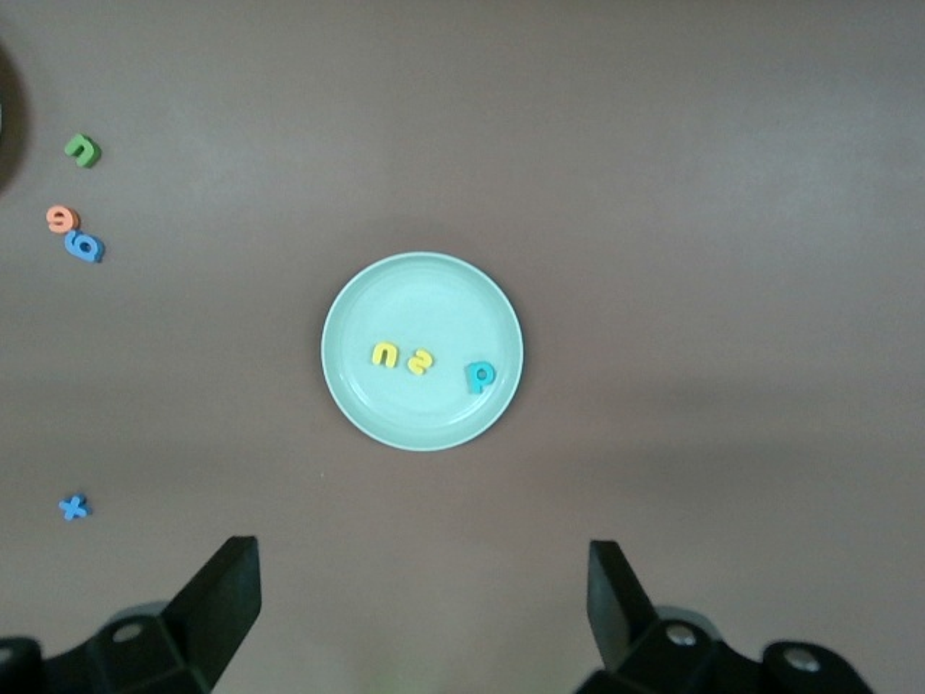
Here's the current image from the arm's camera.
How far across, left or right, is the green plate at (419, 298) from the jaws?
Left 3.2 cm
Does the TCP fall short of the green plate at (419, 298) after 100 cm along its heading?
No
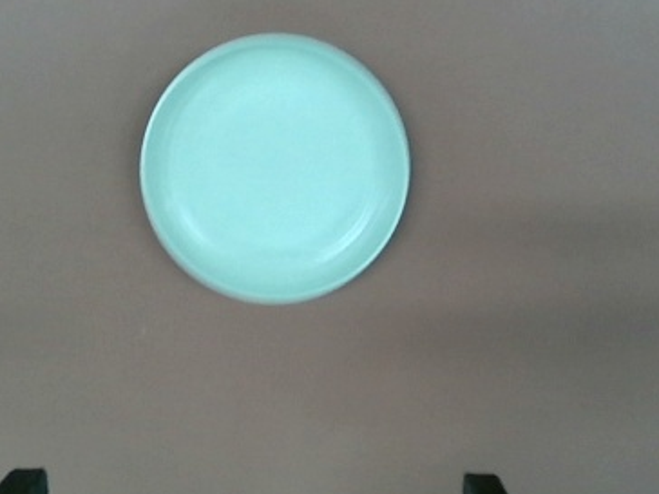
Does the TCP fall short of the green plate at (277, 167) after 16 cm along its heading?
Yes
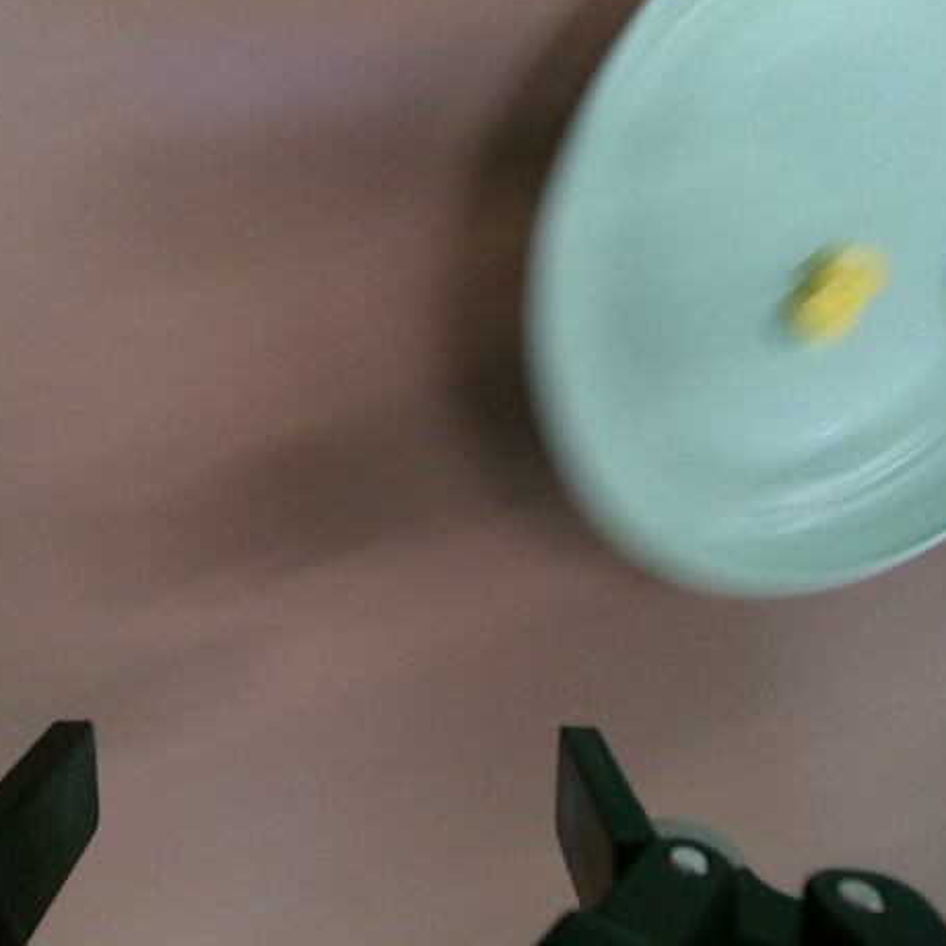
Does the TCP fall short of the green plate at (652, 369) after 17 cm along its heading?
No
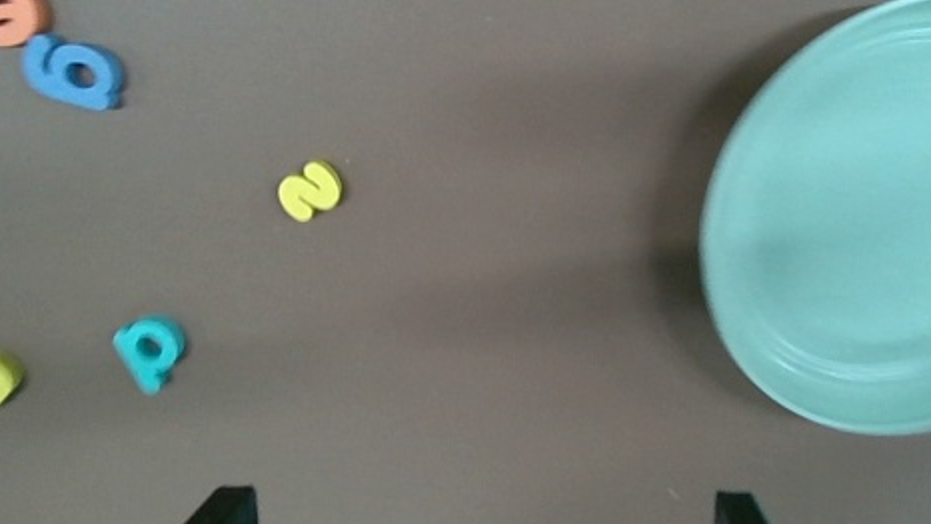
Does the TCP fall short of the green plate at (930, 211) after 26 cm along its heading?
No
